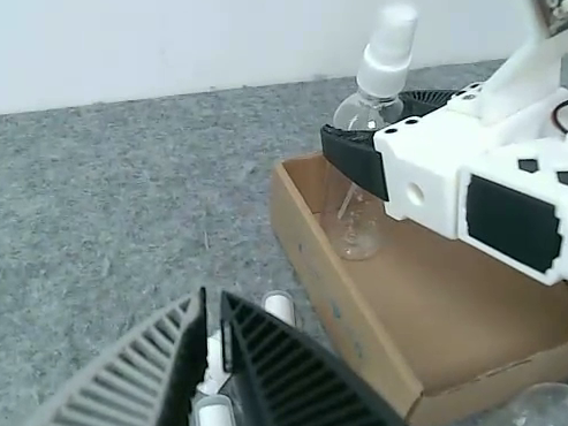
pixel (166, 84) distance from viewpoint:
42.5 centimetres
the box seen at (439, 320) depth from viewpoint:
28.9 centimetres
the box seen at (439, 320) to pixel (290, 23) straight line:
26.4 centimetres
pixel (45, 16) vs pixel (320, 91) nearer:
pixel (45, 16)
